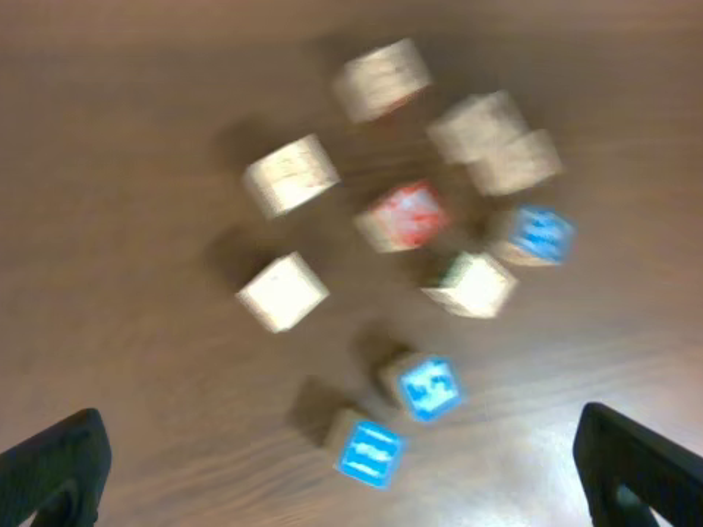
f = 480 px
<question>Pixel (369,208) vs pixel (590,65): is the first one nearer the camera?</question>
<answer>yes</answer>
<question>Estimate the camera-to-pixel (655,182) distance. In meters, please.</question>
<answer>0.390</answer>
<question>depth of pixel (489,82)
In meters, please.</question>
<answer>0.347</answer>
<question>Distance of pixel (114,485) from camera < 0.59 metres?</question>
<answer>yes</answer>
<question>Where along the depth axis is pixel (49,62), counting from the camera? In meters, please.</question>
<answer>0.259</answer>
